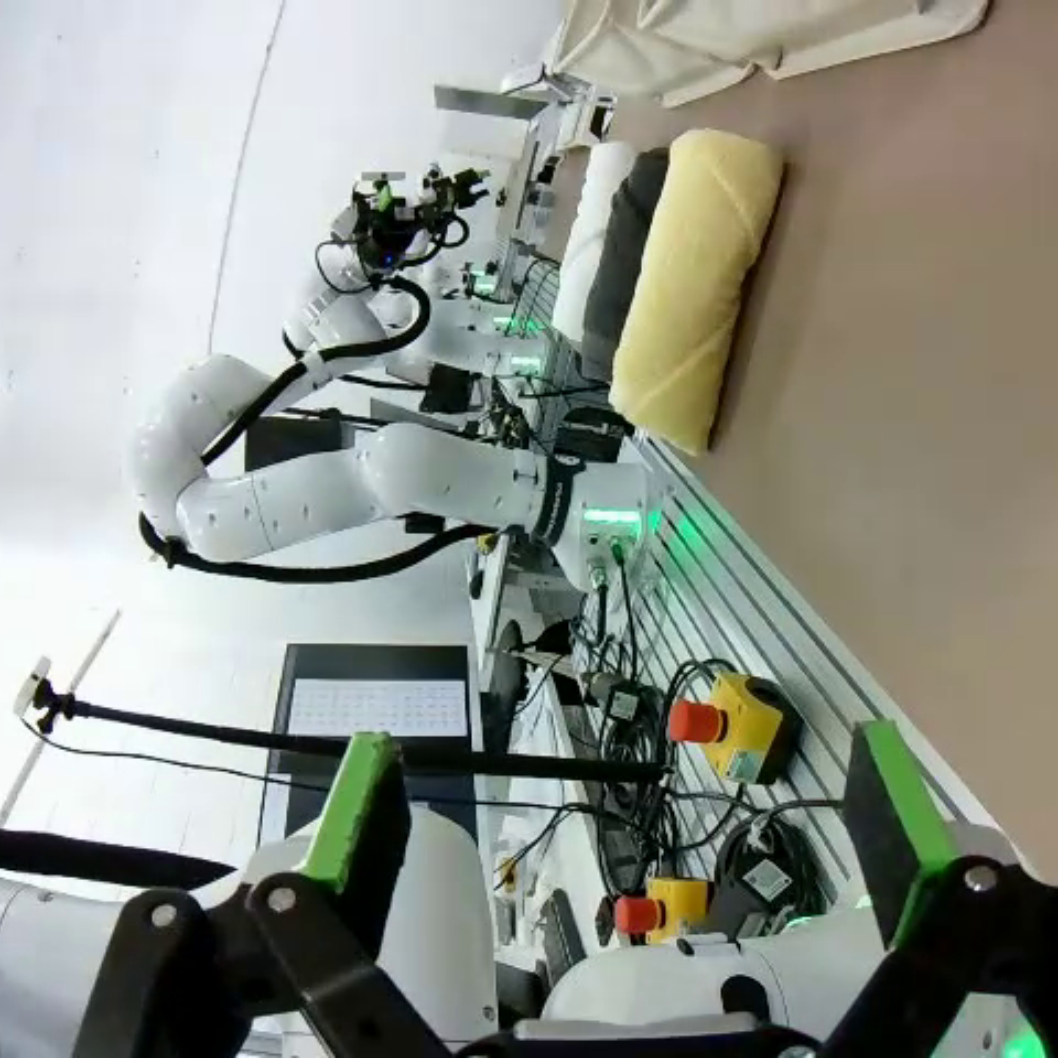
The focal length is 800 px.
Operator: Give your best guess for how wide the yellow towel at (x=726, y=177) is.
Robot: 72 millimetres.
